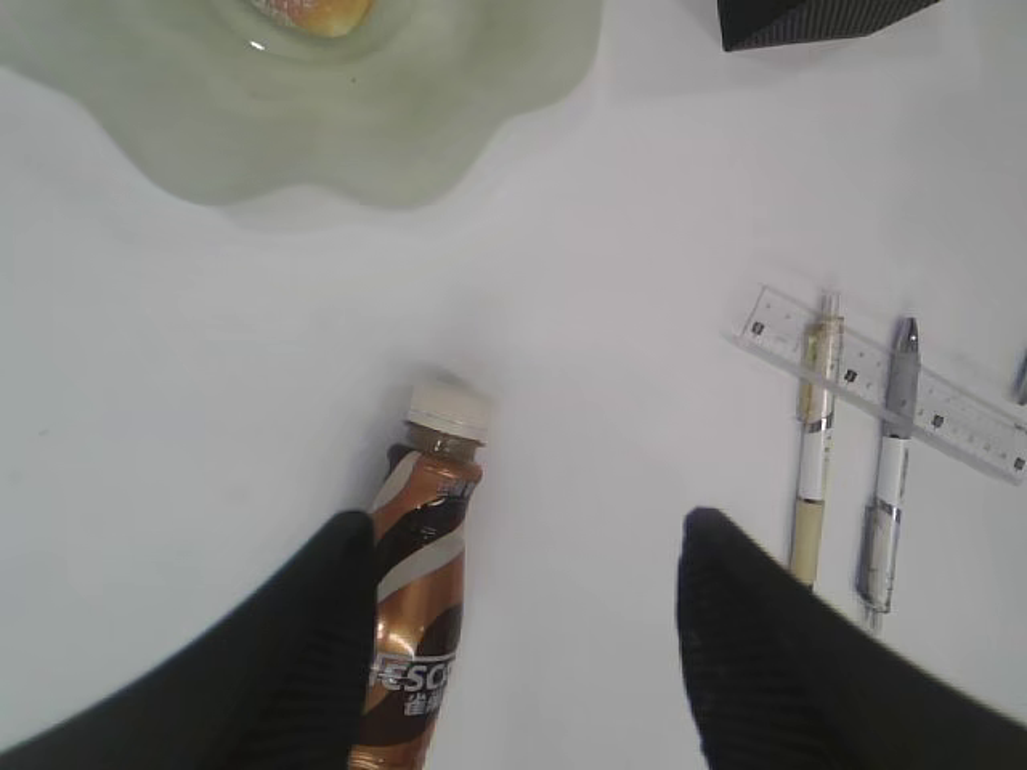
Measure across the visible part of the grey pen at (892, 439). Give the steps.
Actual size ≈ 14.4 cm
Edge pixels: (870, 620), (908, 318)
Apparent size = √((908 − 870)² + (620 − 318)²) = 304 px
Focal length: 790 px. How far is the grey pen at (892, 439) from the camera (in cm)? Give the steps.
Depth = focal length × actual size ÷ apparent size = 790 × 14.4 ÷ 304 = 37.4 cm
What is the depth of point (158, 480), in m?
0.312
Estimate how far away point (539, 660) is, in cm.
34.9
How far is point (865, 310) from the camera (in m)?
0.367
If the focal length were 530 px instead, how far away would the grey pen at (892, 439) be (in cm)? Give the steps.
Depth = focal length × actual size ÷ apparent size = 530 × 14.4 ÷ 304 = 25.1 cm
